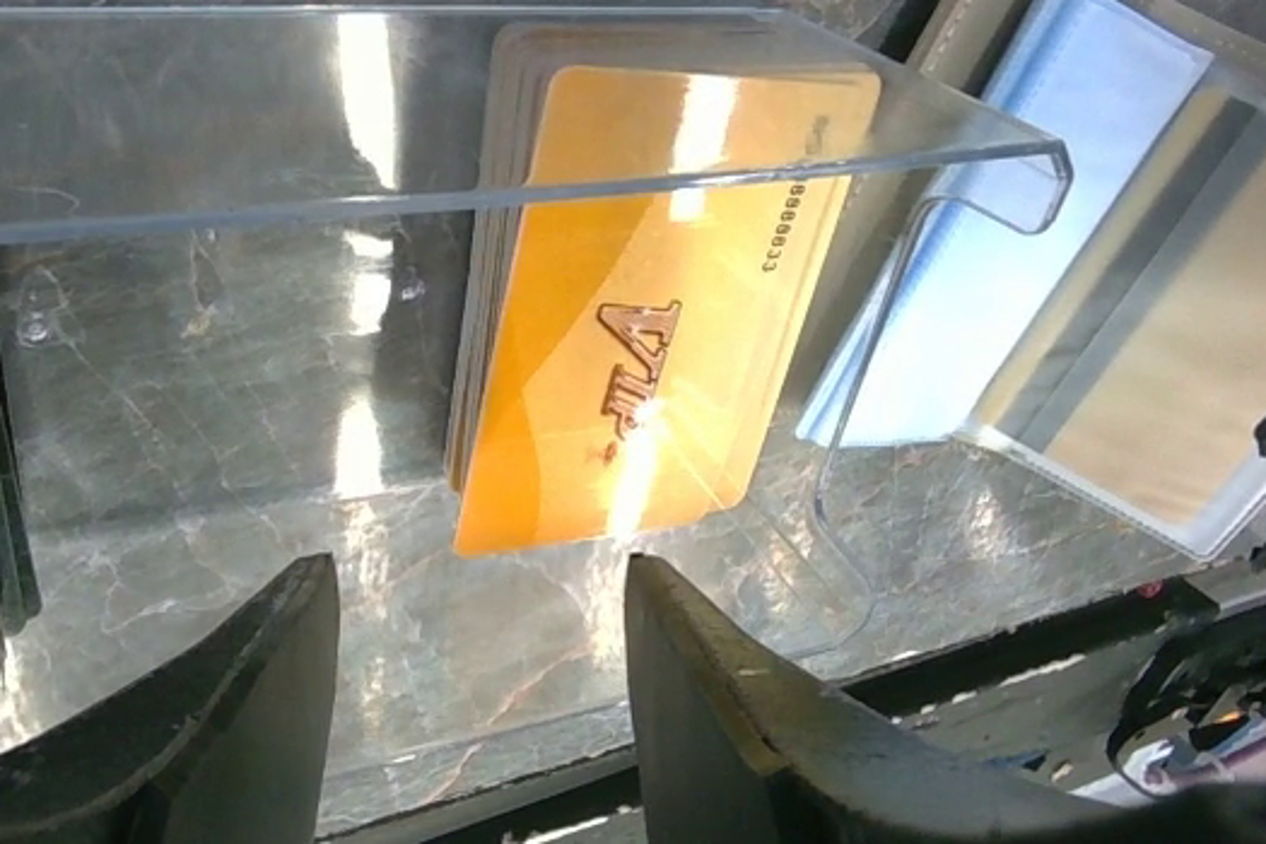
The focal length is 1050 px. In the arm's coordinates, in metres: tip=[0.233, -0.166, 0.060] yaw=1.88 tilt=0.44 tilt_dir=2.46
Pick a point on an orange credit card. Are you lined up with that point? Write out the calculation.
Orange credit card: pixel (659, 285)
Where the gripper would land: (368, 377)
Gap right in the image ≈ 0.040 m
Gap up in the image ≈ 0.025 m
Image right, in the arm's axes = (cos(yaw), sin(yaw)) = (cos(1.88), sin(1.88)) = (-0.304, 0.953)
Image up, in the arm's axes = (-sin(yaw), cos(yaw)) = (-0.953, -0.304)
Move = gap right * image right + gap up * image up = 0.040 * (-0.304, 0.953) + 0.025 * (-0.953, -0.304) = (-0.036, 0.031) m
Goal = tip + move = (0.233, -0.166) + (-0.036, 0.031) = (0.197, -0.135) m
Length of the move = sqrt((-0.036)^2 + 0.031^2) = 0.048 m
Lined up (within 0.02 m)? 0.048 >= 0.02, so no
